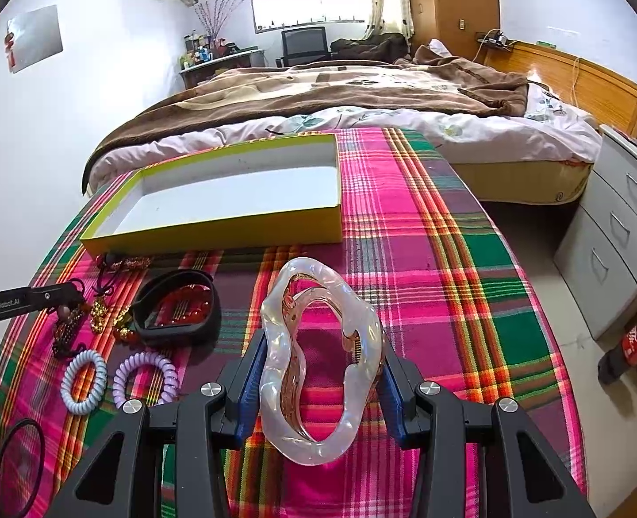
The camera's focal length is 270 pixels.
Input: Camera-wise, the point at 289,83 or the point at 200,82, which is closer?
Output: the point at 289,83
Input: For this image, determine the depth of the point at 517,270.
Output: roughly 16.8 cm
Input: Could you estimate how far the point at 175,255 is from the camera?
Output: roughly 22.0 cm
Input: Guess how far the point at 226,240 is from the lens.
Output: roughly 20.7 cm
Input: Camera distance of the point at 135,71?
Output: roughly 132.9 cm
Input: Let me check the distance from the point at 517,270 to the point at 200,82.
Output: roughly 291.0 cm
